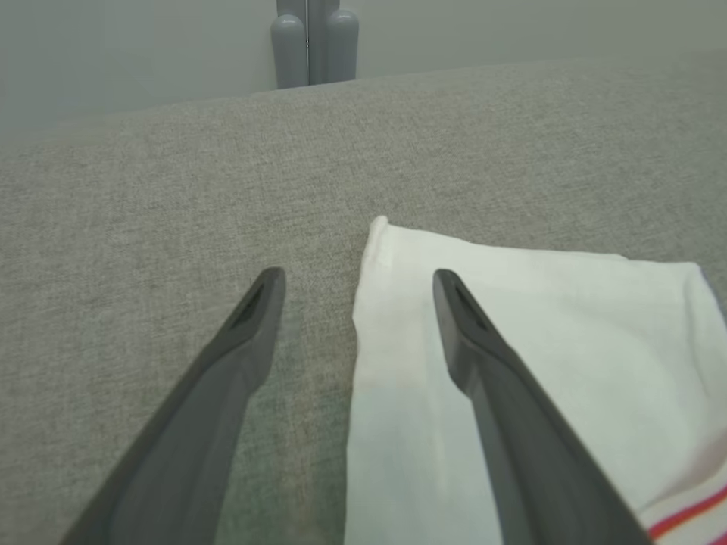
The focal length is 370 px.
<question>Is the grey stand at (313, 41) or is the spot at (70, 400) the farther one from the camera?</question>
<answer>the grey stand at (313, 41)</answer>
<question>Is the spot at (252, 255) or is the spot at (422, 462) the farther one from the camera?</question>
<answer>the spot at (252, 255)</answer>
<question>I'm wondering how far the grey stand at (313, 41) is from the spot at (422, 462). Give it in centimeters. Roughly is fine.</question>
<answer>around 48 centimetres</answer>
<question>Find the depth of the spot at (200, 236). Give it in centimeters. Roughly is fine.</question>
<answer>around 13 centimetres</answer>
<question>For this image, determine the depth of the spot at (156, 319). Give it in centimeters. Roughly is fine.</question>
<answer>around 12 centimetres</answer>
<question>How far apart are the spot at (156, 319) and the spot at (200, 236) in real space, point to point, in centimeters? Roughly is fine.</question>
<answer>around 3 centimetres</answer>
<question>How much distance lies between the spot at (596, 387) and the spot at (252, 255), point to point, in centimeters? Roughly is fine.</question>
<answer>around 12 centimetres</answer>
